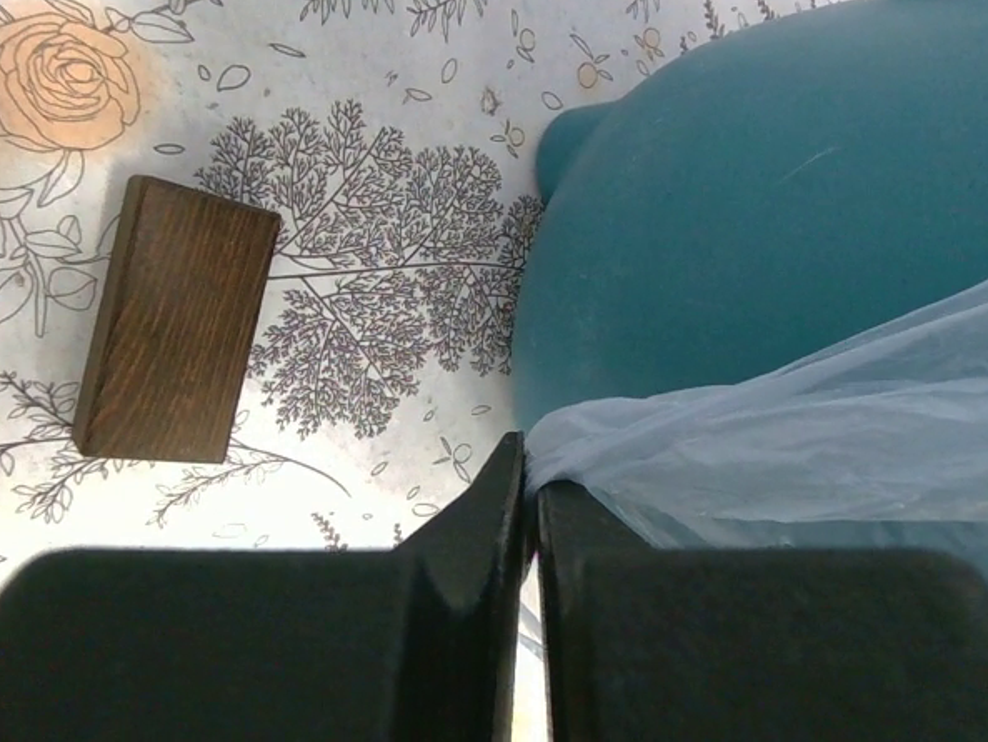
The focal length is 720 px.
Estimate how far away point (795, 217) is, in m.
0.132
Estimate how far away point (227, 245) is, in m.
0.157
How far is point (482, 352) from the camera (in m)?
0.227
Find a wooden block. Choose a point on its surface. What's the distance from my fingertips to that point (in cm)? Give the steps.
Where the fingertips would meet: pixel (531, 440), depth ≈ 14.9 cm
Wooden block: pixel (172, 317), depth ≈ 15.2 cm
Ahead = object depth − fingertip depth = 15.2 − 14.9 = 0.3 cm
Right of the fingertips ≈ -7.7 cm
Down from the fingertips ≈ -2.6 cm
Total distance = √(ahead² + right² + down²) = √(0.3² + (-7.7)² + (-2.6)²) = 8.1 cm
